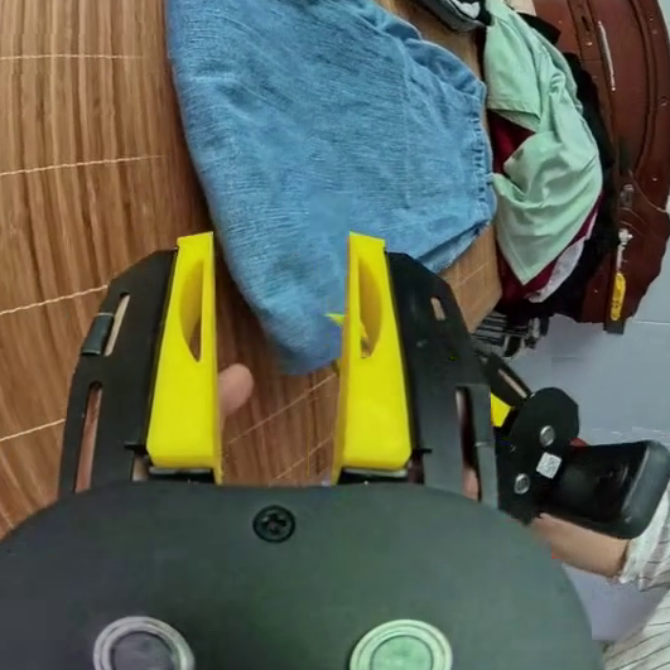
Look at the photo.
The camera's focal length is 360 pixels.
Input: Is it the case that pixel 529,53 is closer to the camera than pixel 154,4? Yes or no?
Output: No
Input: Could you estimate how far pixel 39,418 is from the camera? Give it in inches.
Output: 7.3 inches
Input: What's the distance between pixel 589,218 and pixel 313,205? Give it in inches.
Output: 41.2 inches
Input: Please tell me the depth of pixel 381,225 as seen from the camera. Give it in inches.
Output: 14.9 inches
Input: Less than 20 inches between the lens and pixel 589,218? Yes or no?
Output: No
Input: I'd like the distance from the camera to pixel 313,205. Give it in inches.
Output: 11.5 inches
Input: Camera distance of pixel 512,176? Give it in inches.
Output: 31.0 inches
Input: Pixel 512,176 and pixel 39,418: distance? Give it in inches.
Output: 39.0 inches
